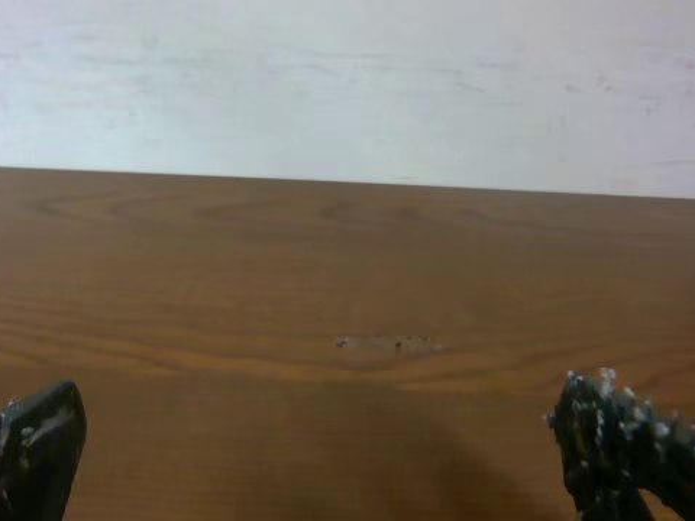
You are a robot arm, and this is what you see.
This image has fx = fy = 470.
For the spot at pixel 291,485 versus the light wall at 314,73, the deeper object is the light wall at 314,73.
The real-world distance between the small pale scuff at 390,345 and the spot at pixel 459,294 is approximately 10cm.
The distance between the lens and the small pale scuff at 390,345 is 36cm.
